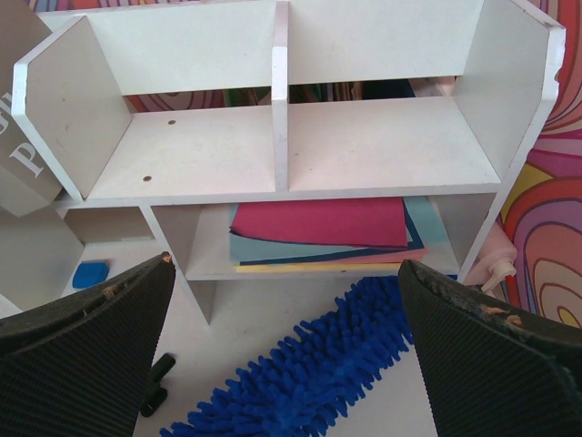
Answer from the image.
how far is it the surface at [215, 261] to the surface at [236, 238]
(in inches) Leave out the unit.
1.5
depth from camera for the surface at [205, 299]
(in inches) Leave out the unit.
19.4
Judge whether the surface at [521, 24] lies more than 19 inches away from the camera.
nope
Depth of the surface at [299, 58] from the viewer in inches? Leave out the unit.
14.1
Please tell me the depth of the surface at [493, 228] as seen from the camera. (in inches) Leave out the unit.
20.4
